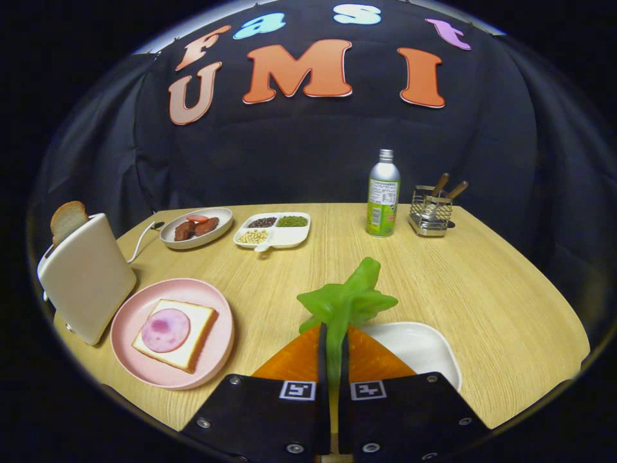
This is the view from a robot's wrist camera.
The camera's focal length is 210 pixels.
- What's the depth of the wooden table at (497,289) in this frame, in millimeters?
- 234 mm
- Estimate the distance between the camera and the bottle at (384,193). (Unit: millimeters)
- 391 mm
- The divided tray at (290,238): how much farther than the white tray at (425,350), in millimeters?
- 276 mm
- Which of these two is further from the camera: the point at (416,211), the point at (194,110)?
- the point at (194,110)
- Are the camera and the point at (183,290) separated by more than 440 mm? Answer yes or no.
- no
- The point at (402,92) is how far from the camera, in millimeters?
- 493 mm
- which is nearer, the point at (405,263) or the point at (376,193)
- the point at (405,263)
